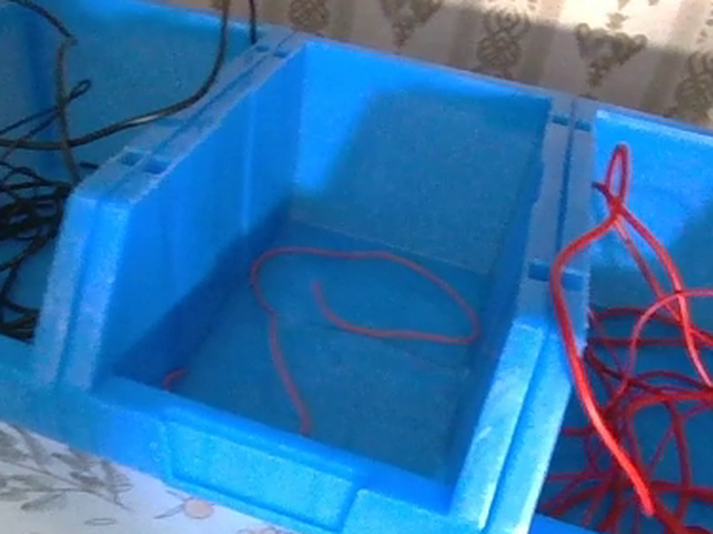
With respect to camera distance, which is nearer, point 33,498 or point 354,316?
point 33,498

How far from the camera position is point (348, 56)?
1.310 ft

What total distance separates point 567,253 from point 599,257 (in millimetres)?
170

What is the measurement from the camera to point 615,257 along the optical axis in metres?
0.418

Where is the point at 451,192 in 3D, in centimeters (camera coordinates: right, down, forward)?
(5.2, -4.1, 42.2)

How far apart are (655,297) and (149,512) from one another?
0.297 m

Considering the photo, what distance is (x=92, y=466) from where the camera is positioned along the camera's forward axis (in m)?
0.292

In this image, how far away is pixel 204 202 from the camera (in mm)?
314

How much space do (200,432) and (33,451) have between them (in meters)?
0.095

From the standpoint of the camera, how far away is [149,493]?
286mm

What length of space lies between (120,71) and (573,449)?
0.322 metres

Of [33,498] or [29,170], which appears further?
[29,170]

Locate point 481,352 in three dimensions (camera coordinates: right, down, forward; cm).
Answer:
(6.0, 4.1, 35.8)

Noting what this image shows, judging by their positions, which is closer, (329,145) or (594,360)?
(594,360)

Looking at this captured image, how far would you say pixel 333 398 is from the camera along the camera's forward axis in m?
0.341

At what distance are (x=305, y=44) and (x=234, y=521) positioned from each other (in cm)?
24.7

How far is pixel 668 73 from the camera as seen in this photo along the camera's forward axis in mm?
536

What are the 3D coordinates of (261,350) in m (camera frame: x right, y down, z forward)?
(-0.047, 0.041, 0.359)

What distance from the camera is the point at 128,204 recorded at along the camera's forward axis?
24.8 cm

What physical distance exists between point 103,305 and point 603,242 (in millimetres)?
279

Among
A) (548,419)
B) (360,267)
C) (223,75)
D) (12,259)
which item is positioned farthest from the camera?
(360,267)

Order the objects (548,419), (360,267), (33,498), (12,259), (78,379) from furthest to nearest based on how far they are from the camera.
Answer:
(360,267), (12,259), (33,498), (78,379), (548,419)

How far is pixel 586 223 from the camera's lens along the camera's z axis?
28.5 centimetres
